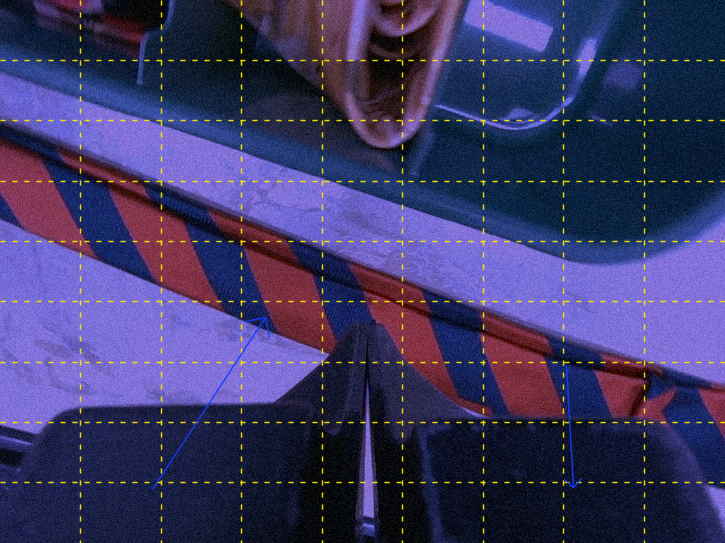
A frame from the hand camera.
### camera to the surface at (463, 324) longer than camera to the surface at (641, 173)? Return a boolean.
true

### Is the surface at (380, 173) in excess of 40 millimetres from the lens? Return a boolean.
true

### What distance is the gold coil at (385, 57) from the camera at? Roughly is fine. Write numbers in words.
one hundred eighteen millimetres

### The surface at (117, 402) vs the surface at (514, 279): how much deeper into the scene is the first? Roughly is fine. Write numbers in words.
forty-five millimetres

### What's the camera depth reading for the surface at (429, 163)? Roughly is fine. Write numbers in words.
one hundred five millimetres

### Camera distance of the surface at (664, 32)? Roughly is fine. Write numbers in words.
one hundred twenty-three millimetres

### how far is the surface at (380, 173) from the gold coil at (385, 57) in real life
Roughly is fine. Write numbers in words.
forty-four millimetres

